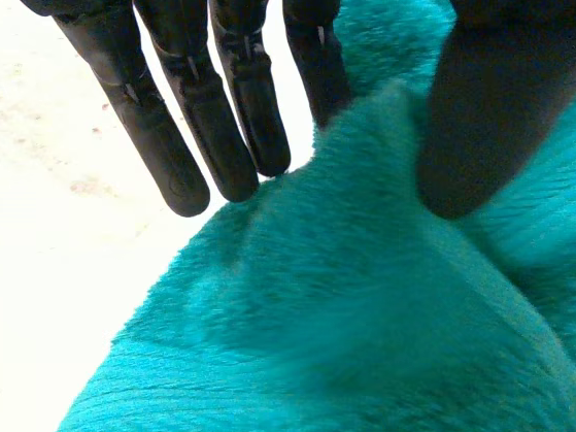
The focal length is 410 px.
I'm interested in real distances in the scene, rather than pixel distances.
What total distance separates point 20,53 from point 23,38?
0.069 ft

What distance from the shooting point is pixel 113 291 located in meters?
0.500

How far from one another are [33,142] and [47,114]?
44mm

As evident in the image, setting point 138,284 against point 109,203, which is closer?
point 138,284

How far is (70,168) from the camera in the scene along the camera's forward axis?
1.912 feet

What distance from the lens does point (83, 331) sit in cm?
46.1

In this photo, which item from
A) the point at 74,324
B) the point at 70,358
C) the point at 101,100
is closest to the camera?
the point at 70,358

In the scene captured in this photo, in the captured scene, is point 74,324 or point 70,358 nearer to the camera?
point 70,358

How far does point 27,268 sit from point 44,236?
0.047 m

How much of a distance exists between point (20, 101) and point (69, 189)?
0.130 metres

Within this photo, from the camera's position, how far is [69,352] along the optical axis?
443mm

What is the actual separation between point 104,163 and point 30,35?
0.192 m

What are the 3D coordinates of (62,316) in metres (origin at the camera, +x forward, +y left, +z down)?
(0.569, 0.314, 0.139)

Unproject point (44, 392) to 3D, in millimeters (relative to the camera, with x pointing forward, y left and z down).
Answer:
(401, 239, 174)

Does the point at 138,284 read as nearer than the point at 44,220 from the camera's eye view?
Yes

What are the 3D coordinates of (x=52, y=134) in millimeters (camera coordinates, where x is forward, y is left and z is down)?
(571, 329, -114)

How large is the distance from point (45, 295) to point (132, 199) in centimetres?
17.7

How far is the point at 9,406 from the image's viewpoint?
453mm

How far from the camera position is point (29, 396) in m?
0.430

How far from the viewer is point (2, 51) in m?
0.543

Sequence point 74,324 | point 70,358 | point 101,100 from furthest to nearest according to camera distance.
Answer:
point 101,100 → point 74,324 → point 70,358

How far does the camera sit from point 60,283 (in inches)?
22.46

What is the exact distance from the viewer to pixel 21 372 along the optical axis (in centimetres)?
53.8
